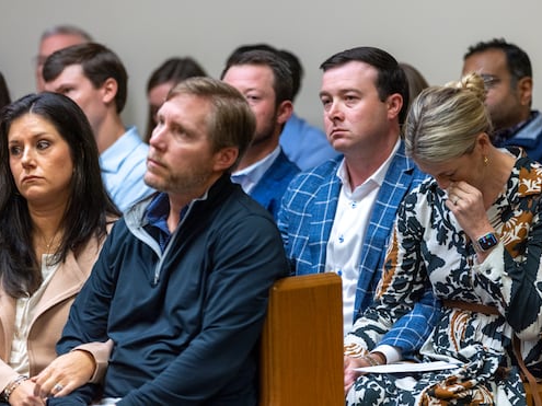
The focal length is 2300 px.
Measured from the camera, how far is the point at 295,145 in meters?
9.29

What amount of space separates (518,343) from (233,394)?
30.6 inches

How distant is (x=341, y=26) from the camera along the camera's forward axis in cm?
959

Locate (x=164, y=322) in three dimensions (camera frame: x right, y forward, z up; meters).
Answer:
(-0.24, 5.21, -0.27)

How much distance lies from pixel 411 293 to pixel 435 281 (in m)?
0.20

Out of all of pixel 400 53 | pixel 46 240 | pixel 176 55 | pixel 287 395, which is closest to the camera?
pixel 287 395

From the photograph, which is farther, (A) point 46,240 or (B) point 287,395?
(A) point 46,240

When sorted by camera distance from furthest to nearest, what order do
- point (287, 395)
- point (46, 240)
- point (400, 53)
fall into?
point (400, 53)
point (46, 240)
point (287, 395)

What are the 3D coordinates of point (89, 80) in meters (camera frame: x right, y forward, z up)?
(-0.70, 8.82, 0.47)

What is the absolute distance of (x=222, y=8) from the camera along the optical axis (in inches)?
421

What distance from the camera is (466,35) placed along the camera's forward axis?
8704 millimetres

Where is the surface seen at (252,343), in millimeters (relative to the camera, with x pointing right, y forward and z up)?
(-41, 5043, -307)

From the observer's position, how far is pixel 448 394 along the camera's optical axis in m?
5.25

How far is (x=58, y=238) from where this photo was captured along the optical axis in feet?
20.0

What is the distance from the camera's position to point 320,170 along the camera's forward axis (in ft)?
22.3

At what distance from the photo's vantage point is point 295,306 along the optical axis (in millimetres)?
5043

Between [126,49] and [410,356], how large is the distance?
611 cm

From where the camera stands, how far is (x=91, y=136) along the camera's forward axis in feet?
20.5

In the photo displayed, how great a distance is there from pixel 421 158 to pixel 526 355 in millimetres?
570

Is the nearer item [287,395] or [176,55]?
[287,395]

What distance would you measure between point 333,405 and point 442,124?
2.26 ft

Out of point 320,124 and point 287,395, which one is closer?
point 287,395

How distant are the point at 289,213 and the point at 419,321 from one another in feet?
3.51
